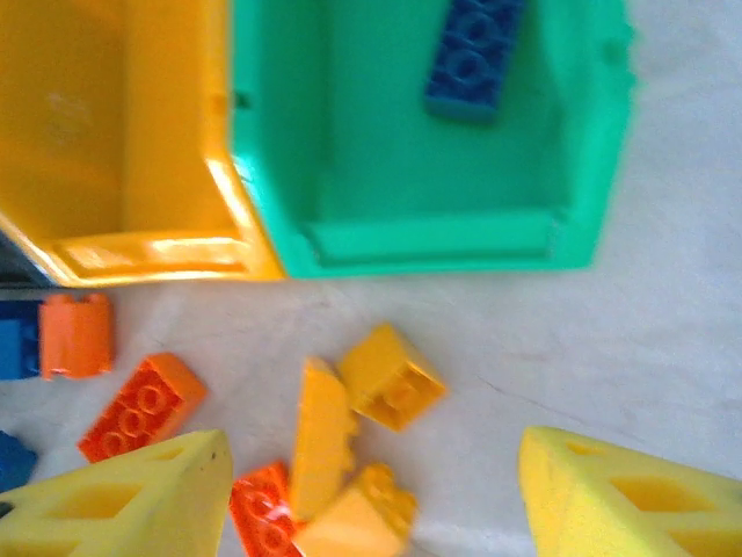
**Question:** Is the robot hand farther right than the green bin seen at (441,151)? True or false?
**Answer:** False

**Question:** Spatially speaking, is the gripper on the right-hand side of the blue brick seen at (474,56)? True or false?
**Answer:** False

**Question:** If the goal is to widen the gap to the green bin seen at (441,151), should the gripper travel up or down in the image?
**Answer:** Down

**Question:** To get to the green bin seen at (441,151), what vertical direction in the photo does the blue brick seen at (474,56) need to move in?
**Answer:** Down

